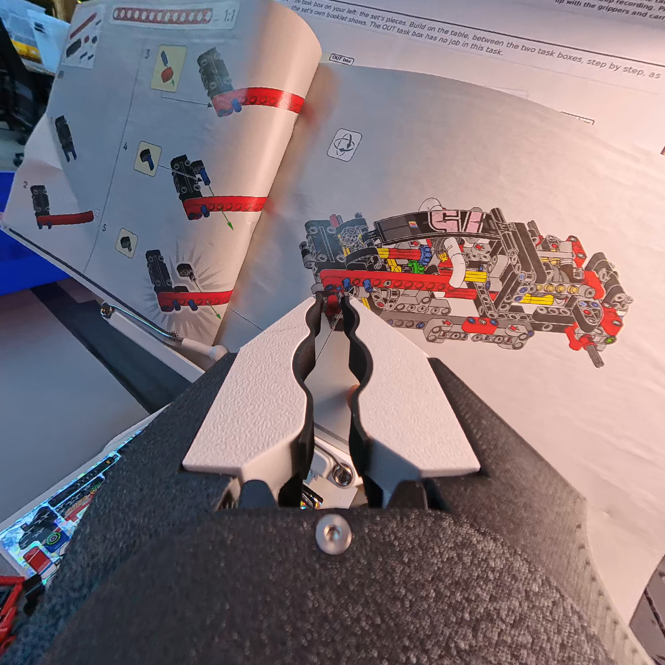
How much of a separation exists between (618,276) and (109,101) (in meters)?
0.324

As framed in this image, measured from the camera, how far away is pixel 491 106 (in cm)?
13.9

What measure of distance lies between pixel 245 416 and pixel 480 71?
204 mm

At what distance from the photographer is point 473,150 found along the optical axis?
0.143 meters

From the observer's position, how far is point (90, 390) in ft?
1.107

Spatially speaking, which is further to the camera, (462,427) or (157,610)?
(462,427)

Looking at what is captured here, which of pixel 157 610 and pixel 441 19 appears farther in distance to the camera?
pixel 441 19

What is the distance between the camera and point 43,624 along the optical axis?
0.147 ft

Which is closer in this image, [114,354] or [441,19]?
[441,19]

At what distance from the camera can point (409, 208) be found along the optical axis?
5.92 inches

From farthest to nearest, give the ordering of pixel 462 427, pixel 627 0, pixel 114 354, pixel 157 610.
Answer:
pixel 114 354, pixel 627 0, pixel 462 427, pixel 157 610

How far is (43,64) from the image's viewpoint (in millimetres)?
2973

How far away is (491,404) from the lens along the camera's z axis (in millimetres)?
143

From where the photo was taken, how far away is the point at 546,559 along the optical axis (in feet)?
0.166

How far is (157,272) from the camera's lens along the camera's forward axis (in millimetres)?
187

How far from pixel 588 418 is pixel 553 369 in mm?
26

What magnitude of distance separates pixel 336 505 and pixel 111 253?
0.957 feet

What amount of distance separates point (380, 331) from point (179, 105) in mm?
187

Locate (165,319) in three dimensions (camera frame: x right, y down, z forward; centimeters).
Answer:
(-10.3, -0.9, 18.6)

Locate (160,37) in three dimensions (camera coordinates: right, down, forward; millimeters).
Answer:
(-106, -183, 181)

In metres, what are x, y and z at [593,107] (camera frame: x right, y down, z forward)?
(0.125, -0.107, 0.138)

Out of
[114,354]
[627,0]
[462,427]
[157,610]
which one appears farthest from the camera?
[114,354]

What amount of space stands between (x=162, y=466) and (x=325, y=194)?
0.150m
